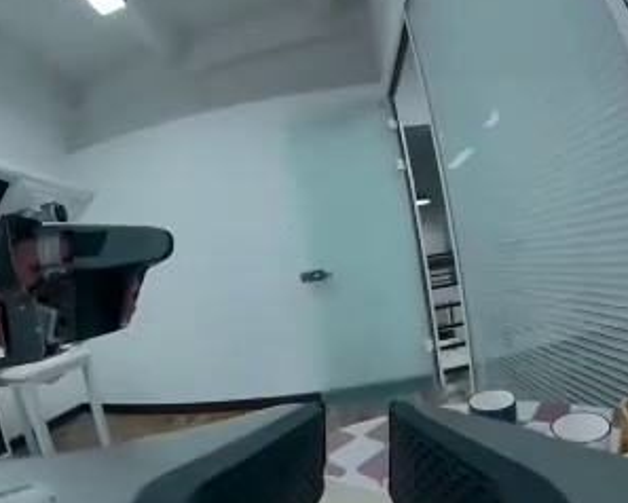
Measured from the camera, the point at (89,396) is 6 feet away.
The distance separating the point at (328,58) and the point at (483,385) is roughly 9 feet.
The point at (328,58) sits 8 feet from the camera.
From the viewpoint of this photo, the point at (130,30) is 8 feet away.
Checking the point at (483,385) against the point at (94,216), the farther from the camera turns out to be the point at (94,216).
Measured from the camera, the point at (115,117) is 9 feet away.
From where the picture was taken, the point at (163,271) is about 9 feet away.
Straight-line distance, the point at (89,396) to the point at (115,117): 8 feet.
